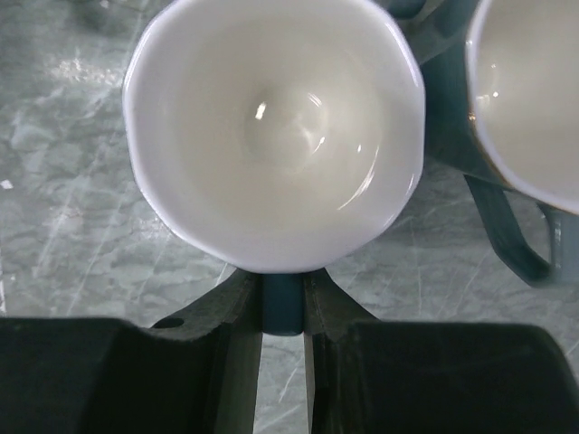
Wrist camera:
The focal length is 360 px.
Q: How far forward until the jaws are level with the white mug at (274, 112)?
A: 2.0 centimeters
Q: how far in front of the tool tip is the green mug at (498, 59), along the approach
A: 10.1 centimeters
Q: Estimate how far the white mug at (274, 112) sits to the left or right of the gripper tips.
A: left 0.2 centimeters
